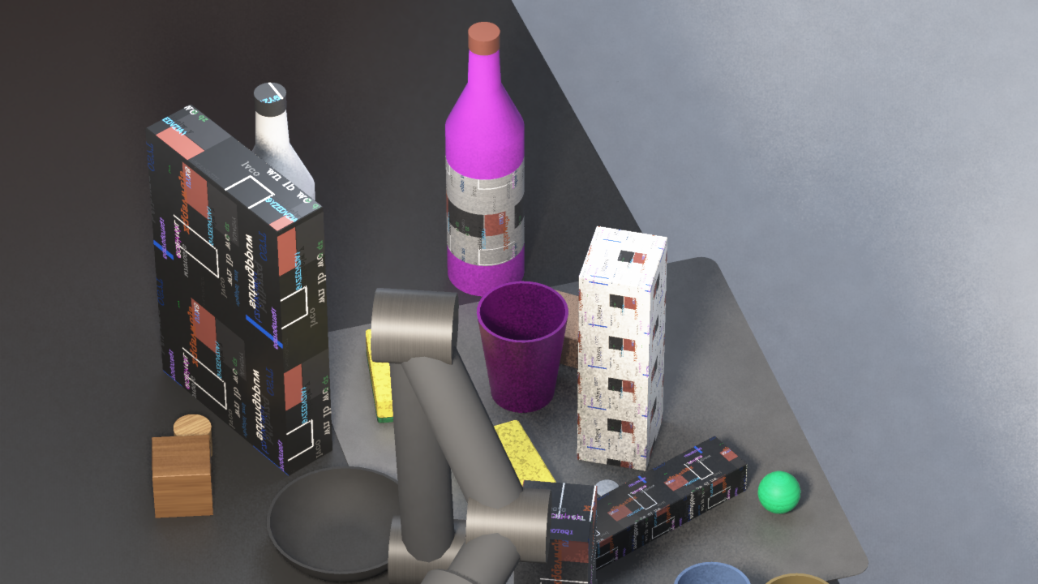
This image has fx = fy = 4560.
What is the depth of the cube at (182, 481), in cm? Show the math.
Real size ≈ 7.4 cm
Opposite edges: (180, 436), (184, 516)
Size in pixels = √((184 − 180)² + (516 − 436)²) = 80 px
Depth = focal length × real size ÷ size in pixels = 4560 × 7.4 ÷ 80 = 421.8 cm
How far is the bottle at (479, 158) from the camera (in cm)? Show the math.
Real size ≈ 7.5 cm
Opposite edges: (446, 158), (524, 158)
Size in pixels = 524 − 446 = 78 px
Depth = focal length × real size ÷ size in pixels = 4560 × 7.5 ÷ 78 = 438.5 cm
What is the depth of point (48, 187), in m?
4.60
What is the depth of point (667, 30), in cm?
580.6
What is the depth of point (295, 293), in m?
4.15
